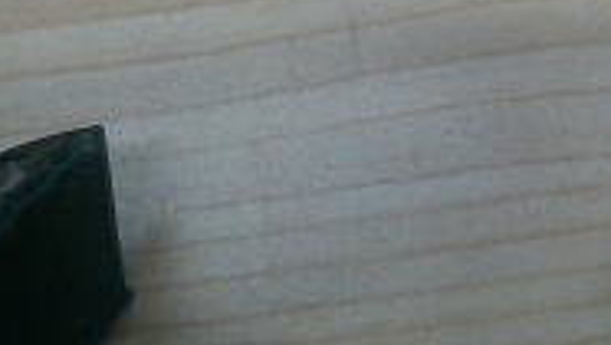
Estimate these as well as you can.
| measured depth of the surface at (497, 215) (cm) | 9.8 |
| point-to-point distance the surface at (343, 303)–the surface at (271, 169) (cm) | 2.2 |
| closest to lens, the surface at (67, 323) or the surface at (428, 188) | surface at (67, 323) |
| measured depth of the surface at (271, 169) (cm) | 10.5 |
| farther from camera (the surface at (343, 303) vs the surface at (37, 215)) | surface at (343, 303) |
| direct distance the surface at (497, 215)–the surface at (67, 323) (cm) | 5.6 |
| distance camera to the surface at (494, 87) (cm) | 10.5 |
